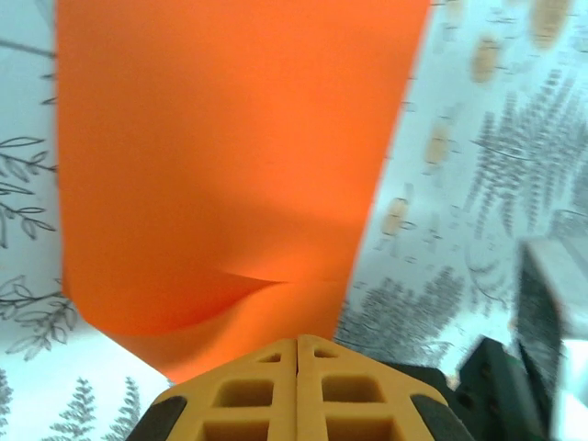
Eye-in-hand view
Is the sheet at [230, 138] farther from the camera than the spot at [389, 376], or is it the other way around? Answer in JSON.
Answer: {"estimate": "sheet at [230, 138]"}
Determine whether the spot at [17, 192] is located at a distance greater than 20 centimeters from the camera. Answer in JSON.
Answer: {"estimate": false}
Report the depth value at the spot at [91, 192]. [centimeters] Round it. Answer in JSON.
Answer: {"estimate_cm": 8}
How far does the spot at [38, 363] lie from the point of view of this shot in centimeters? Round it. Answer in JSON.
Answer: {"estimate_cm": 9}
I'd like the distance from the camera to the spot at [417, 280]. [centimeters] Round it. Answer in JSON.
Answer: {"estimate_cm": 18}
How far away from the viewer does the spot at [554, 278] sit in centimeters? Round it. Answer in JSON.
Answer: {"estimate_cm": 9}
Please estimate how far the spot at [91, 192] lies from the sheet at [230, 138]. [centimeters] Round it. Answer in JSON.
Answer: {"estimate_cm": 4}
